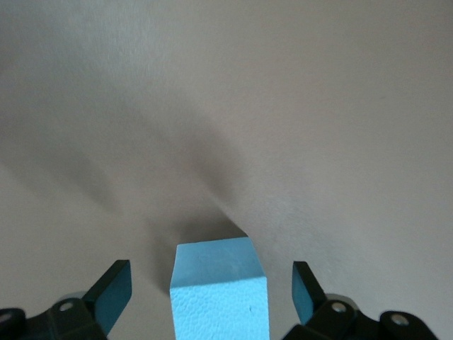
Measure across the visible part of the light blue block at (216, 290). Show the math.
Real size ≈ 5.9 cm
Edge pixels: (170, 292), (266, 288)
Apparent size = √((266 − 170)² + (292 − 288)²) = 96 px
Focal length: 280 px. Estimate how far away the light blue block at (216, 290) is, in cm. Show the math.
Distance = focal length × real size ÷ apparent size = 280 × 5.9 ÷ 96 = 17.2 cm
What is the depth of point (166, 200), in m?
0.215
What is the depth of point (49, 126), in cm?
19.7
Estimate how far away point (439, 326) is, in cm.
26.4
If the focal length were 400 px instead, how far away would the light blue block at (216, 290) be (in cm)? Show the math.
Distance = focal length × real size ÷ apparent size = 400 × 5.9 ÷ 96 = 24.6 cm
